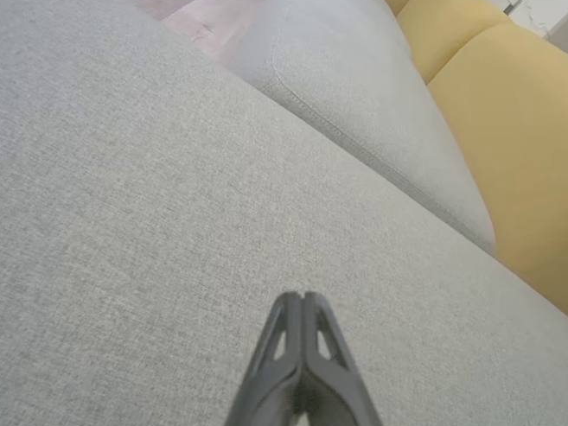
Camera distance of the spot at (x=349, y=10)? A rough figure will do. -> 1.27 meters.
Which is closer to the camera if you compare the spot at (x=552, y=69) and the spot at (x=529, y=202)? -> The spot at (x=529, y=202).
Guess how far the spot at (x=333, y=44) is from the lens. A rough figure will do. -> 0.86 meters.
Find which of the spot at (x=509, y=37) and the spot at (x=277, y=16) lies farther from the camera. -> The spot at (x=509, y=37).
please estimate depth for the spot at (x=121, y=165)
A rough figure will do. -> 0.24 meters.
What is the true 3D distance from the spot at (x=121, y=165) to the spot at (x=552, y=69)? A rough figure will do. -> 1.19 meters.
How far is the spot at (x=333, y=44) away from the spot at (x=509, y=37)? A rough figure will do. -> 0.85 meters.
